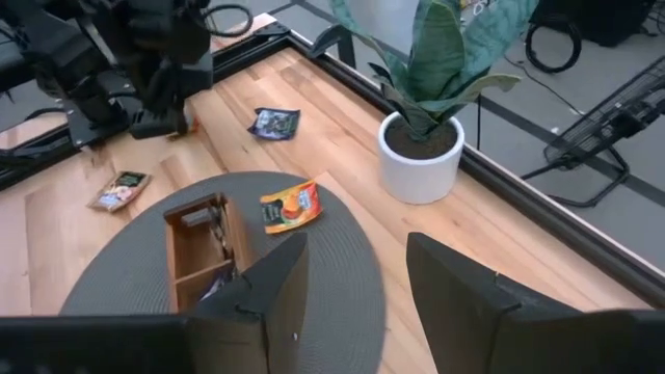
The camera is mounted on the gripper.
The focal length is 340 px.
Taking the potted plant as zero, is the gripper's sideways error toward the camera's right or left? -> left
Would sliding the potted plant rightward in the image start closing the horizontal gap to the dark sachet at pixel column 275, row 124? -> no
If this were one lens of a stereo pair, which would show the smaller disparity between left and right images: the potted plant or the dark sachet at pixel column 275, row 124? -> the dark sachet
